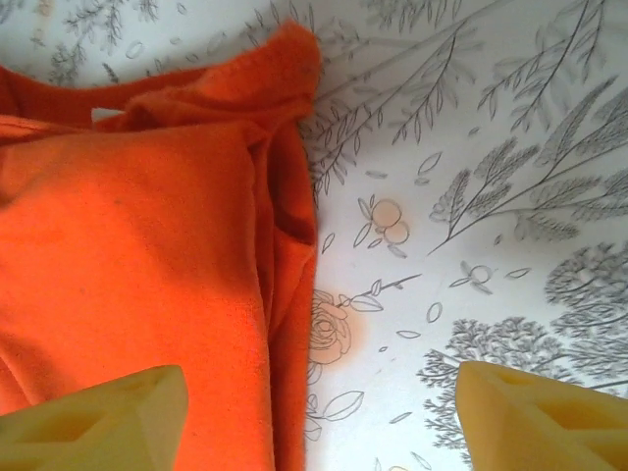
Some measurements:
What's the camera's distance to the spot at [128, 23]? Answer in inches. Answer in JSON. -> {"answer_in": 6.7}
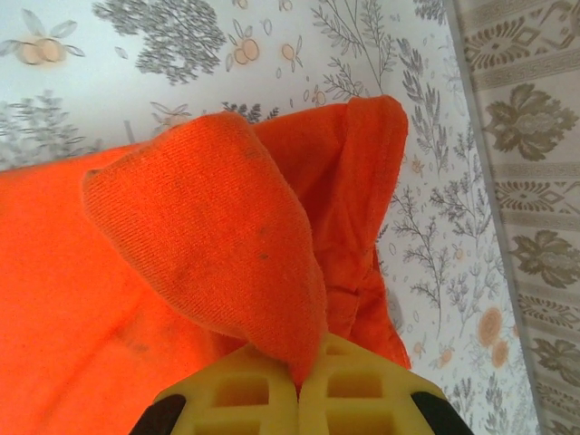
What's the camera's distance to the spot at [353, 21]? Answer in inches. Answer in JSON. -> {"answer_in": 9.1}
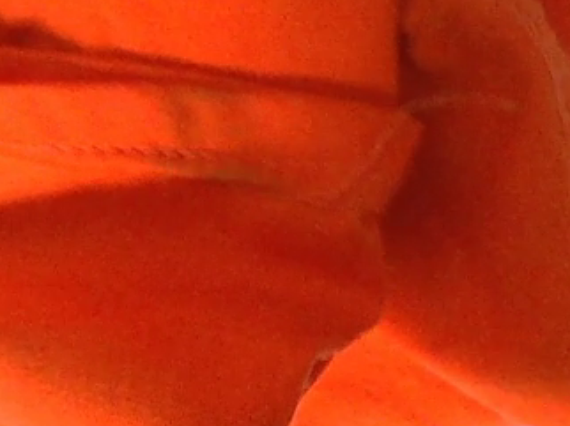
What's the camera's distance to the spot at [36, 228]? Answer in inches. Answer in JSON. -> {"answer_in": 5.2}
